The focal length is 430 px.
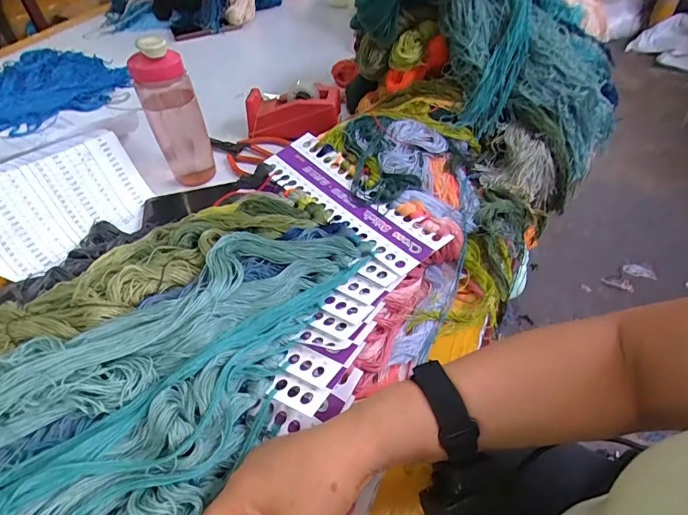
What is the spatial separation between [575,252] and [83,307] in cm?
131.6

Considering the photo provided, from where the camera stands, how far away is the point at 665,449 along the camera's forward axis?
237mm

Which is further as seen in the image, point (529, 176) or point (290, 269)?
point (529, 176)

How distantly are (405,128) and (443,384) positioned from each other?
0.365m

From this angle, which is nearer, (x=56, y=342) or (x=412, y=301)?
(x=56, y=342)

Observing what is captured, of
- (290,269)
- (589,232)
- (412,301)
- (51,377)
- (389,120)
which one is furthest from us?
(589,232)

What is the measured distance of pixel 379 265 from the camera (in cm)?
42.8

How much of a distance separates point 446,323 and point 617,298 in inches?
42.81

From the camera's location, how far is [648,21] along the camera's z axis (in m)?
2.200

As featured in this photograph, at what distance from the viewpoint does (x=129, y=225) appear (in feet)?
1.888

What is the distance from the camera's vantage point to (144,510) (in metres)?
0.278

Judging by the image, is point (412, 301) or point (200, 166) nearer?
point (412, 301)

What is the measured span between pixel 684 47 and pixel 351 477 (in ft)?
9.067

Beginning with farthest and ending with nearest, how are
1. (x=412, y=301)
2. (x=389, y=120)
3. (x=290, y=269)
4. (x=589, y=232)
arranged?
1. (x=589, y=232)
2. (x=389, y=120)
3. (x=412, y=301)
4. (x=290, y=269)

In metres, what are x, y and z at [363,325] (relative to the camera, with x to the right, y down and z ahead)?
(0.017, 0.062, 0.389)

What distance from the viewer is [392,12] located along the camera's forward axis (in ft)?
1.929

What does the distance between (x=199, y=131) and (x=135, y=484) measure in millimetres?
456

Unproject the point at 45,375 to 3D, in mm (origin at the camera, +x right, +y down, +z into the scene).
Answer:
(-219, 87, 315)

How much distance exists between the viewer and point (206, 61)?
1.097m

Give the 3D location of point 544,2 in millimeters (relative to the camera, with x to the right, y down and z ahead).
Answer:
(287, -366, 613)

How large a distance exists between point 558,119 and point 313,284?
42.8cm

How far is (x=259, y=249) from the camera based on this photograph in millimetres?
415

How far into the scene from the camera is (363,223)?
0.467 metres
